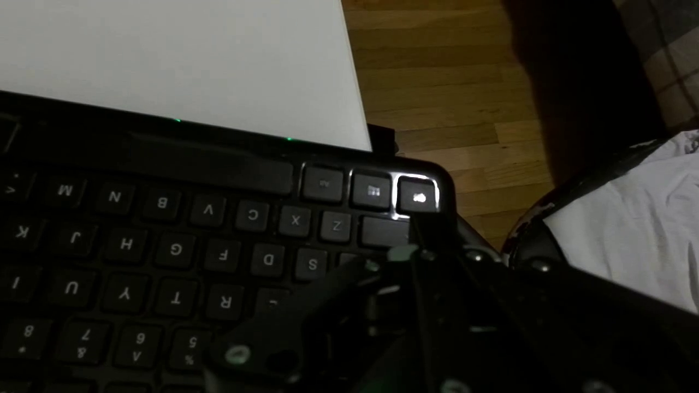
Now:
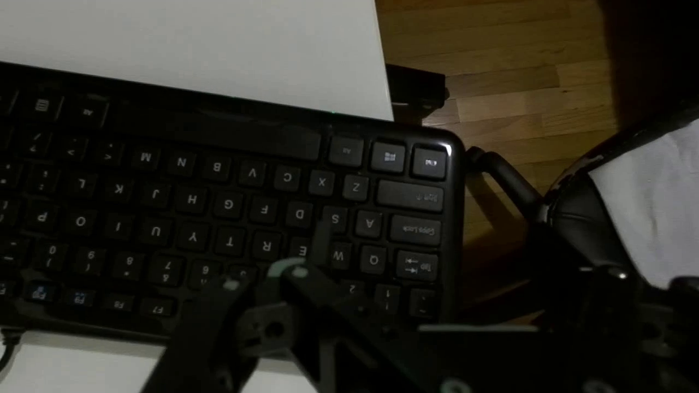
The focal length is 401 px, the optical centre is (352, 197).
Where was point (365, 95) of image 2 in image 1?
[338, 129]
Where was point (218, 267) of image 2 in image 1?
[159, 334]
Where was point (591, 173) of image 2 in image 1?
[545, 220]
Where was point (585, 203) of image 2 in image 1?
[543, 249]
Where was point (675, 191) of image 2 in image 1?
[623, 236]
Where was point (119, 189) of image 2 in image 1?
[22, 232]
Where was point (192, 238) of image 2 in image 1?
[124, 295]
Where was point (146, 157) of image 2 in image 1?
[66, 190]
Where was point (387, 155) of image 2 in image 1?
[371, 188]
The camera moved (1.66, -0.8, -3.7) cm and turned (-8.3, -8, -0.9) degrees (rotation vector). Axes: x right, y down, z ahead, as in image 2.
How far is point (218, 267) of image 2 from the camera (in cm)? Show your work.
Match in image 1: (159, 334)
Lens distortion: small
Without the rotation = (159, 334) rotated by (8.3, 8, 0.9) degrees = (228, 264)
Shift in x = 228 − 218 = 10 px
Pixels from centre = 228 − 352 = -124 px
Depth = (focal length × move right − pixels from centre × move ahead) / shift = (401 × 1.66 − (-124) × (-3.7)) / 10 = (665.66 − 458.8) / 10 = 206.86 / 10 = 20.7 cm
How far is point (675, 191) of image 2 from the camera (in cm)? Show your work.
Match in image 1: (623, 236)
Lens distortion: small
Without the rotation = (623, 236) rotated by (8.3, 8, 0.9) degrees = (712, 184)
Shift in x = 712 − 675 = 37 px
Pixels from centre = 712 − 352 = 360 px
Depth = (focal length × move right − pixels from centre × move ahead) / shift = (401 × 1.66 − 360 × (-3.7)) / 37 = (665.66 − (-1332)) / 37 = 1997.66 / 37 = 54.0 cm
